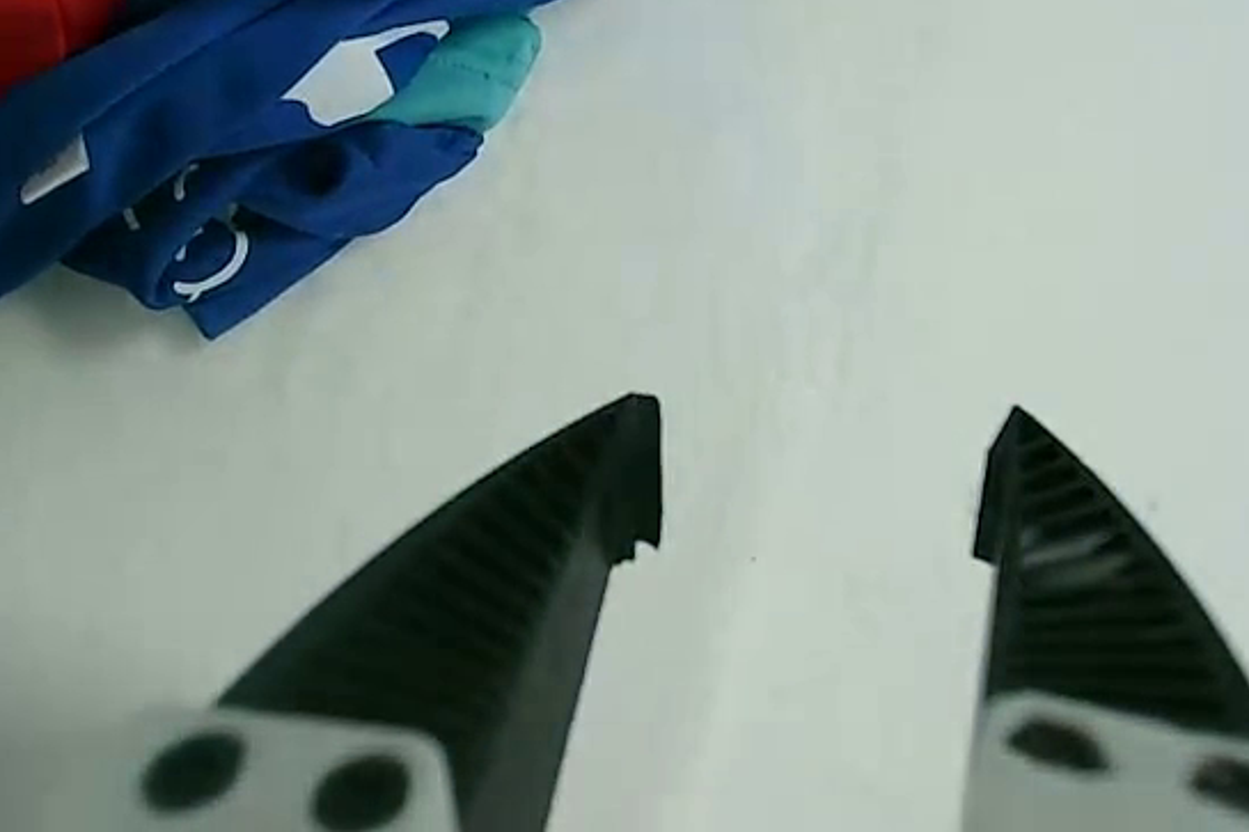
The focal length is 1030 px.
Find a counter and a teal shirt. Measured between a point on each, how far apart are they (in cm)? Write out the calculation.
Counter: pixel (993, 76), depth ≈ 36.3 cm
Teal shirt: pixel (468, 76), depth ≈ 26.2 cm
Difference across the image ≈ 16.1 cm
Depth difference = 36.3 − 26.2 = 10.1 cm
Straight-line distance = √(difference across the image² + depth difference²) = √(16.1² + 10.1²) = 19.0 cm
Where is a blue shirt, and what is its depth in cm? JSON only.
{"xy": [216, 101], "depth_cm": 21.2}
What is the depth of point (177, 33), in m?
0.206
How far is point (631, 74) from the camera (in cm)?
31.4
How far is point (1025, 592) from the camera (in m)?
0.098
